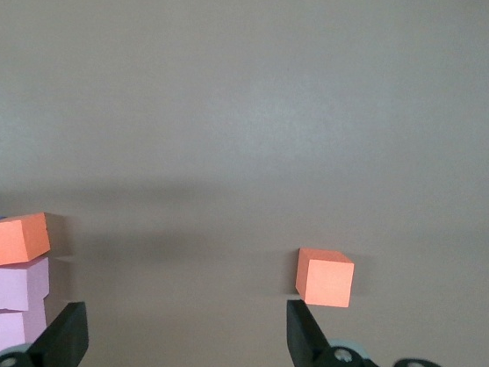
Q: how far is the pink block at (6,329) in front of gripper along the direction its pointing
In centimetres, please. Reply in plain English.
A: I'd say 29.4 cm.
Q: how far is the orange block at (324,279) in front of gripper along the direction its pointing
In centimetres, please. Reply in plain English.
A: I'd say 27.5 cm.
Q: lateral/vertical alignment correction for the pink block at (6,329)
In centimetres, please. Reply in plain English.
A: I'd say 27.3 cm to the left and 18.3 cm down.
Q: To get my fingers lined up with the orange block at (324,279), which way and how far do I move sideways (centimetres)? Reply in plain English.
A: Something like 16.6 cm to the right.
